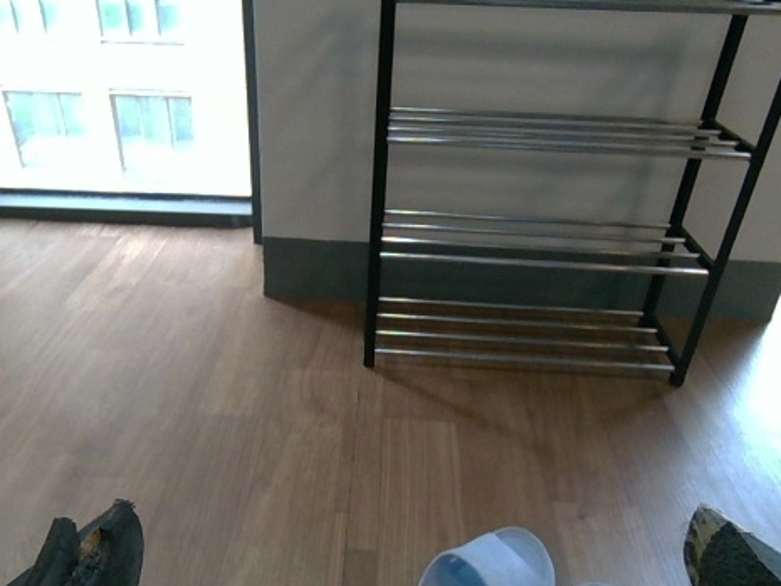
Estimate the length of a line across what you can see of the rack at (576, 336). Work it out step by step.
True size ≈ 49.3 cm
Opposite edges: (375, 159), (755, 178)
Size in the image = √((755 − 375)² + (178 − 159)²) = 380 px
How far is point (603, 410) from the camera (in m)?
0.95
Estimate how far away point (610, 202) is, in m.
1.08
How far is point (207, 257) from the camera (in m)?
1.44
